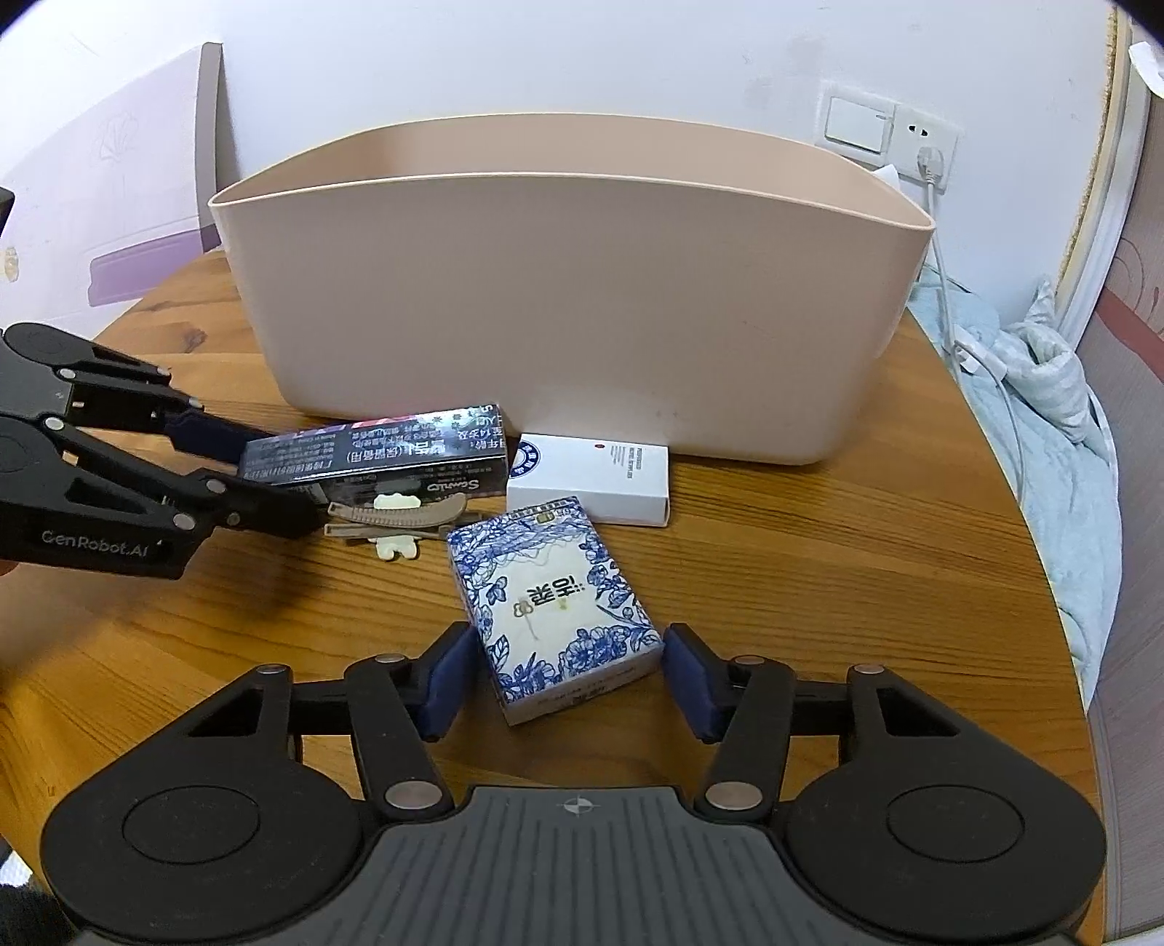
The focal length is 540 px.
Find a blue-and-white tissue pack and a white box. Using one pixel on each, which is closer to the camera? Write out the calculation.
Blue-and-white tissue pack: at (553, 597), depth ~ 14.1 cm
White box: at (597, 474), depth ~ 20.1 cm
Depths: 14.1 < 20.1
Answer: blue-and-white tissue pack
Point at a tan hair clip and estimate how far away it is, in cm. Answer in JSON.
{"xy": [397, 514], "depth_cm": 19.0}
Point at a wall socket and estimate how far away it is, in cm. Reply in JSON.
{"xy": [925, 139], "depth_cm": 41.5}
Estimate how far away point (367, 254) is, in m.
0.160
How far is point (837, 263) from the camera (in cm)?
14.3
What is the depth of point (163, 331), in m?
0.338
